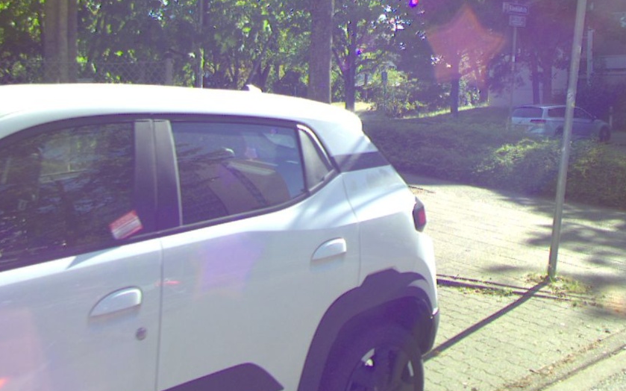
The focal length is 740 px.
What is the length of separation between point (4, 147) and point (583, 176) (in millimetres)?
9838

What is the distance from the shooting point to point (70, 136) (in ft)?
7.56

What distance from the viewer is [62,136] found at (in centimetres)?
225

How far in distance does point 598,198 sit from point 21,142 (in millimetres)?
9609

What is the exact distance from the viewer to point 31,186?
3.30 metres

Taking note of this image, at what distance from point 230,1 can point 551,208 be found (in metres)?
41.9

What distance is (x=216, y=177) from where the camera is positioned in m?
3.70

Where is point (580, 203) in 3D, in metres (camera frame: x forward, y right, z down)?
(10.13, 3.59, 0.07)

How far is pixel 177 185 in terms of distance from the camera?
3848 millimetres

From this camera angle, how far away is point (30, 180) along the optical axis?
3.06m

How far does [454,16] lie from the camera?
39.1 metres

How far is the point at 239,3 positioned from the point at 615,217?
38.0m

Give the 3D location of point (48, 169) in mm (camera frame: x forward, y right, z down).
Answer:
(2798, -1007, -96)

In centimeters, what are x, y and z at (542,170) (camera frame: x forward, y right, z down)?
(1114, 341, -38)

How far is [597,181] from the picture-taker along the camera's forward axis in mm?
10577

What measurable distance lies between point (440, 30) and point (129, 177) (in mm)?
37283

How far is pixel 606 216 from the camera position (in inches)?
354
